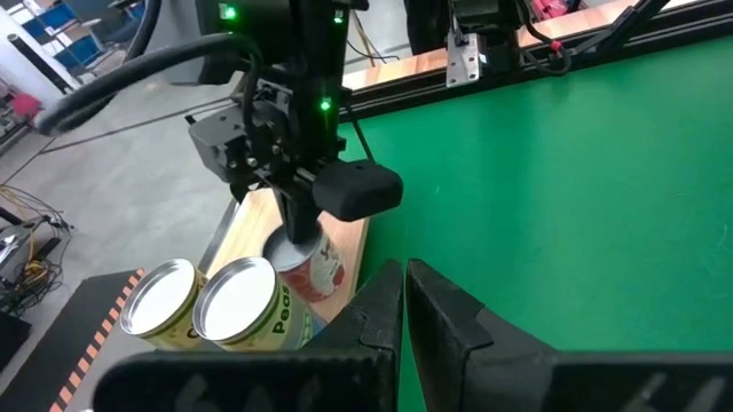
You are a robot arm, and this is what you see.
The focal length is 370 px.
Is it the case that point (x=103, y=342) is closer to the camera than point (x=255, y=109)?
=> nope
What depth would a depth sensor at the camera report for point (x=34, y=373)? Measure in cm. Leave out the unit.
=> 178.0
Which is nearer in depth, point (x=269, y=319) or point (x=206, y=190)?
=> point (x=269, y=319)
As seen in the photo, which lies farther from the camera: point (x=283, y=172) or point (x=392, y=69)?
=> point (x=392, y=69)
